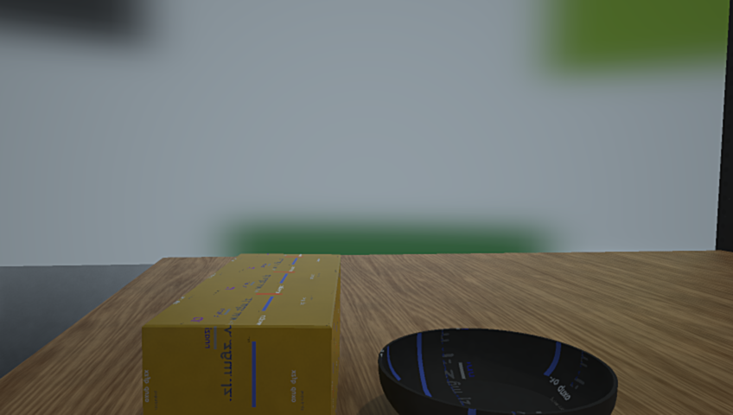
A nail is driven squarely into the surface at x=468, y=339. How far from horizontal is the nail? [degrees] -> 8
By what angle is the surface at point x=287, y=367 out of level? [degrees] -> 90
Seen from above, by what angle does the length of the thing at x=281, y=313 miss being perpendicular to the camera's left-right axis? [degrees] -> 2
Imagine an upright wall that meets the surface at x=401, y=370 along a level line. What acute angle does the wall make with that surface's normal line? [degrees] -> 56
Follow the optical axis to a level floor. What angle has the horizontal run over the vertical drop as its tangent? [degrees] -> 86
